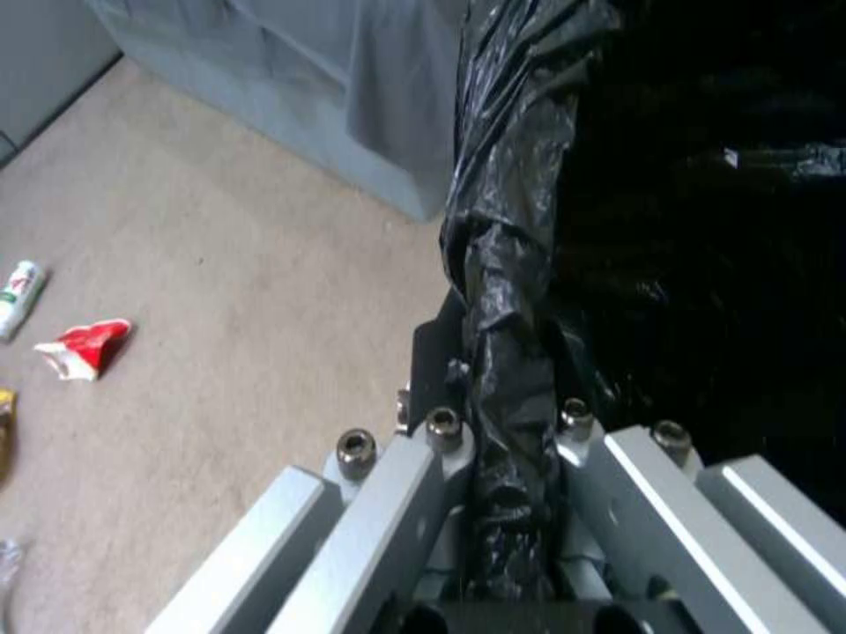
1. Camera-to-red wrapper at pixel 85,346 range? I need it in cm.
71.5
2. Does the width of the red wrapper at pixel 85,346 exceed 4.2 centimeters? True or false?
true
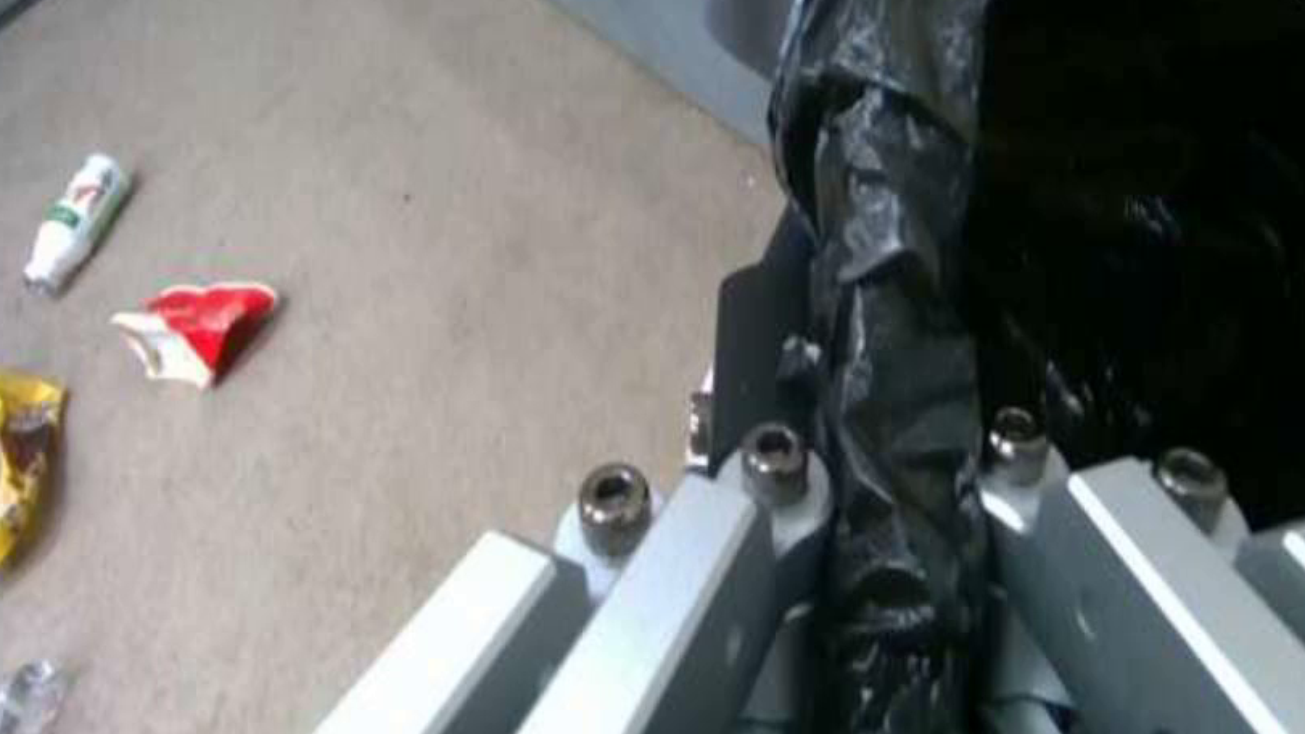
3. Camera-to-red-green label at pixel 73,221 range? I need it in cm.
90.0
